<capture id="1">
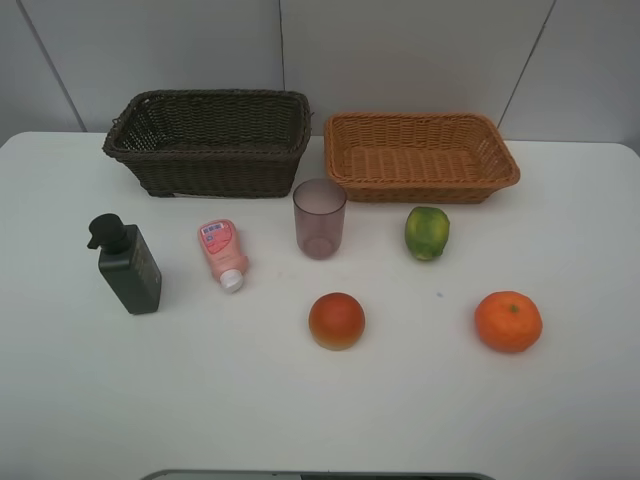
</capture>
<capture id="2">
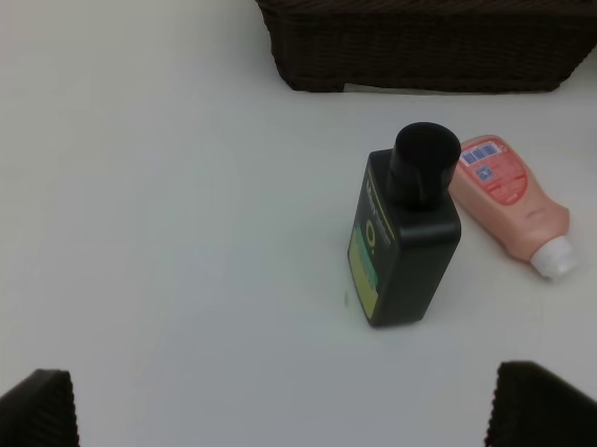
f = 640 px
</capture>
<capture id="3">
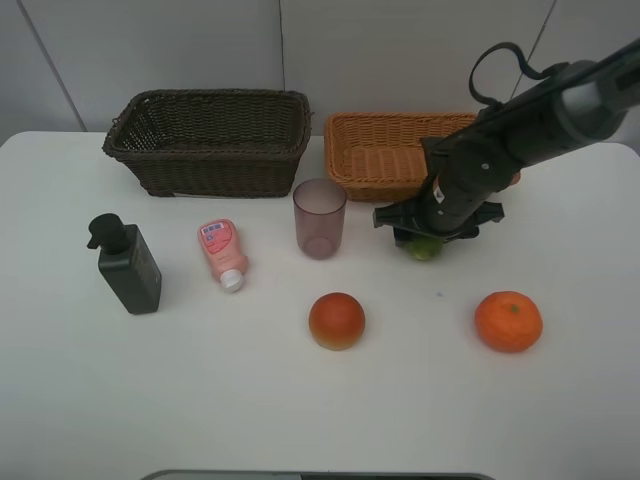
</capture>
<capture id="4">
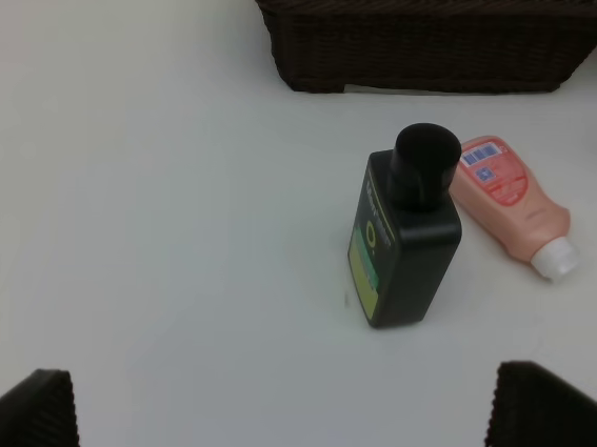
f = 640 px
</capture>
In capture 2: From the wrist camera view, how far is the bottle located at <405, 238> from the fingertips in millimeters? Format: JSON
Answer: {"result_mm": 218}
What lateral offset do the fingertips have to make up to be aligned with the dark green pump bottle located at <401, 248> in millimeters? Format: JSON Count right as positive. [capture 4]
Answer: {"right_mm": 68}
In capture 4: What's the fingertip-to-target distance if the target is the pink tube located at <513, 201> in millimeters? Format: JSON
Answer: {"result_mm": 351}
